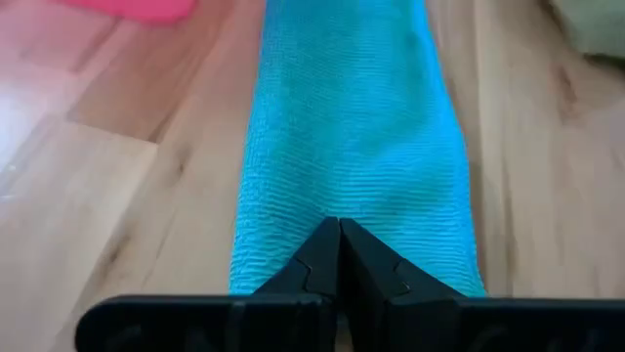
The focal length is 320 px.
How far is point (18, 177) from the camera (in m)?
0.11
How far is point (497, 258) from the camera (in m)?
0.12
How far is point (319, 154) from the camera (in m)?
0.12
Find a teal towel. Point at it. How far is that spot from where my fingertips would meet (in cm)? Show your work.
Where the fingertips would meet: pixel (344, 234), depth ~ 11.0 cm
Teal towel: pixel (356, 155), depth ~ 12.6 cm
Forward = object depth - fingertip depth = 12.6 - 11.0 = 1.6 cm
Right of the fingertips ~ 0.7 cm
Down from the fingertips ~ -2.8 cm
Total distance = sqrt(forward**2 + right**2 + down**2) = sqrt(1.6**2 + 0.7**2 + (-2.8)**2) = 3.3 cm
